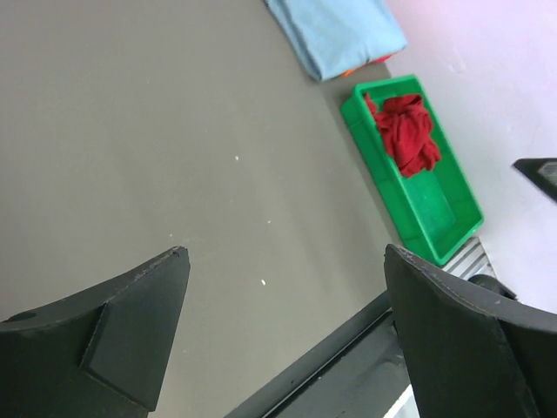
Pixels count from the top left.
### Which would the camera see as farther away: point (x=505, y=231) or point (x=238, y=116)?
point (x=505, y=231)

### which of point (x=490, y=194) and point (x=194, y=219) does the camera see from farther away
point (x=490, y=194)

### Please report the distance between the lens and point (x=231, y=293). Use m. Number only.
0.448

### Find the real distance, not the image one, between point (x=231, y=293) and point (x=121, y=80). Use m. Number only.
0.316

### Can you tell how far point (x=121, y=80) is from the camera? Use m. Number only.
0.443

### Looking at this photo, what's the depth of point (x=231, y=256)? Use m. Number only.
0.463

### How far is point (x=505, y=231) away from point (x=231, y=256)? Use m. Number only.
0.691

